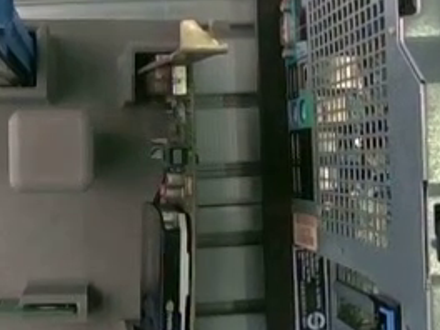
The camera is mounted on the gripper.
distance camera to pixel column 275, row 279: 36.8 cm
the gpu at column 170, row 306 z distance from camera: 29.3 cm
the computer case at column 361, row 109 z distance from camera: 27.2 cm
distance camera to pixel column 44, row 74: 31.9 cm
